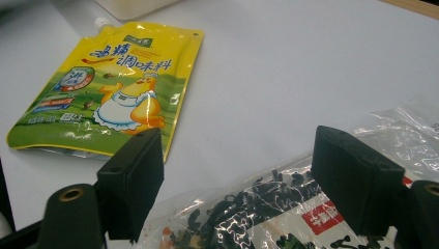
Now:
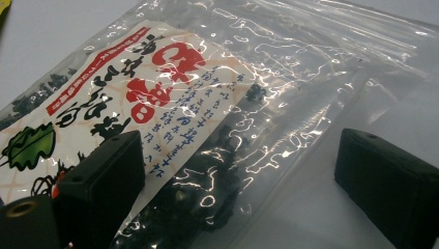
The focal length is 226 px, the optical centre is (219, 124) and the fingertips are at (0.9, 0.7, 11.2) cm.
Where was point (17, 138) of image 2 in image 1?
[285, 246]
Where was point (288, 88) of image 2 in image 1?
out of view
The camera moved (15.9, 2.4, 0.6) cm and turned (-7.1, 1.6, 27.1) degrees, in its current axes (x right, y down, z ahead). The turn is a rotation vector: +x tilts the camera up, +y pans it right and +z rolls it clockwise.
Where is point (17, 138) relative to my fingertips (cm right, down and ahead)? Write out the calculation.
Match in image 1: (285, 246)
Lens distortion: small
Corrected for the turn = (285, 246) rotated by (7.1, -1.6, -27.1) degrees = (315, 173)
Disparity in x = 315 − 17 = 298 px
Pixels from centre = 315 − 219 = 96 px
Depth = (focal length × move right − pixels from centre × move ahead) ÷ disparity = (226 × 15.9 − 96 × 0.6) ÷ 298 = (3593.4 − 57.6) ÷ 298 = 3535.8 ÷ 298 = 11.9 cm
Right of the camera ≈ -10.8 cm
Down from the camera ≈ 0.7 cm
From the fingertips = (right, down, depth) − fingertips = (-10.8, 0.7, 11.9) − (0.9, 0.7, 11.2) = (-11.7, 0.0, 0.7) cm
Between the fingers? no
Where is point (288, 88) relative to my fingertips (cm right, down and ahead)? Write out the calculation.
Match in image 1: out of view, so can't triangulate
Depth ≈ 12.1 cm
Right of the camera = (x − centre x) × depth ÷ focal length = (288 − 219) × 12.1 ÷ 226 = 3.7 cm
Down from the camera = (y − centre y) × depth ÷ focal length = (88 − 124) × 12.1 ÷ 226 = -1.9 cm
From the fingertips = (right, down, depth) − fingertips = (3.7, -1.9, 12.1) − (0.9, 0.7, 11.2) = (2.8, -2.6, 0.9) cm
Between the fingers? no
